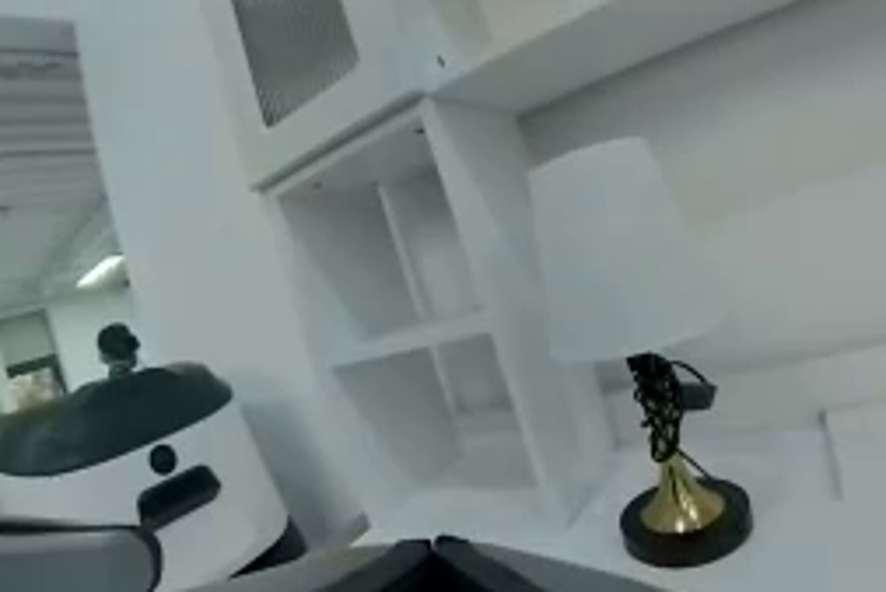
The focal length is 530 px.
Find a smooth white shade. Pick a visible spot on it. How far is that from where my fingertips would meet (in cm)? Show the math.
Where the fingertips would meet: pixel (407, 512), depth ≈ 10.7 cm
Smooth white shade: pixel (621, 260), depth ≈ 41.1 cm
Forward = object depth − fingertip depth = 41.1 − 10.7 = 30.4 cm
Right of the fingertips ≈ 15.2 cm
Down from the fingertips ≈ -5.5 cm
Total distance = √(forward² + right² + down²) = √(30.4² + 15.2² + (-5.5)²) = 34.4 cm
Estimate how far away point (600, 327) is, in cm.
42.0
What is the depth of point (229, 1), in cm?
65.9
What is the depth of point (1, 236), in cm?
358.9
